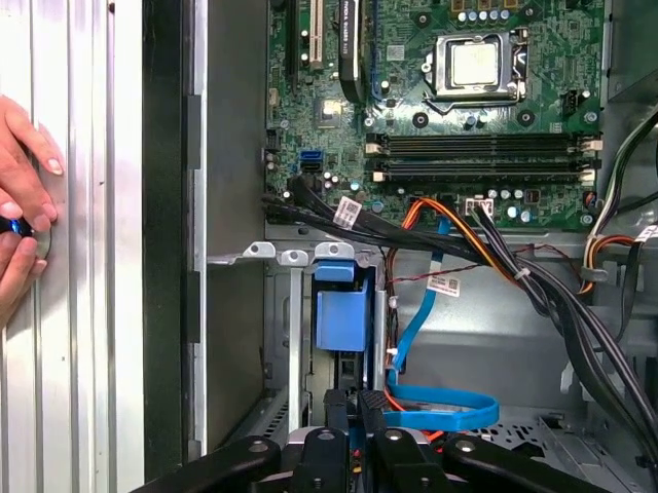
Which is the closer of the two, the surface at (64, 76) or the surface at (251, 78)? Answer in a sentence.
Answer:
Looking at the surface at (64, 76) and the surface at (251, 78), what sits nearer the lens is the surface at (251, 78).
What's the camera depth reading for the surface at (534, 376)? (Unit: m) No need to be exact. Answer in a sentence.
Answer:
The surface at (534, 376) has a depth from the camera of 0.32 m.
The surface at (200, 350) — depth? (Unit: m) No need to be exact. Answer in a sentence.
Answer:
The camera sees the surface at (200, 350) at a depth of 0.18 m.
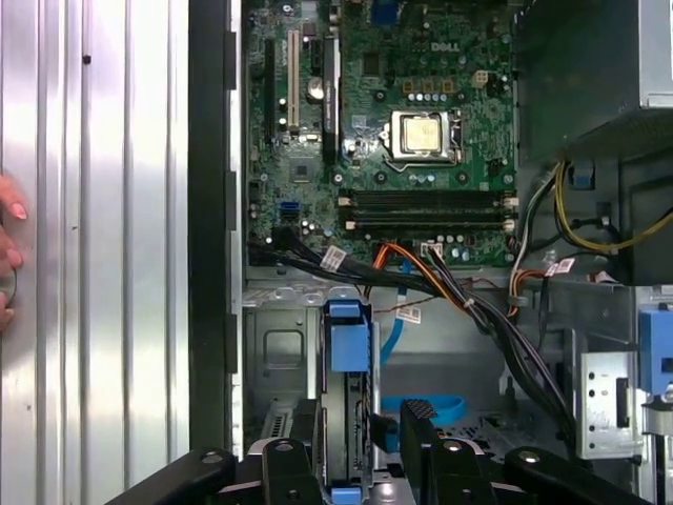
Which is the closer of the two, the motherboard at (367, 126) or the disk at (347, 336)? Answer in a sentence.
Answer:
Looking at the motherboard at (367, 126) and the disk at (347, 336), what sits nearer the lens is the disk.
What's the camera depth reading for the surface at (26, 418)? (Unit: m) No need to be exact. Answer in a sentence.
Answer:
The surface at (26, 418) has a depth from the camera of 0.38 m.
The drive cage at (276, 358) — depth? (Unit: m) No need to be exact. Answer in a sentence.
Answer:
The camera sees the drive cage at (276, 358) at a depth of 0.39 m.
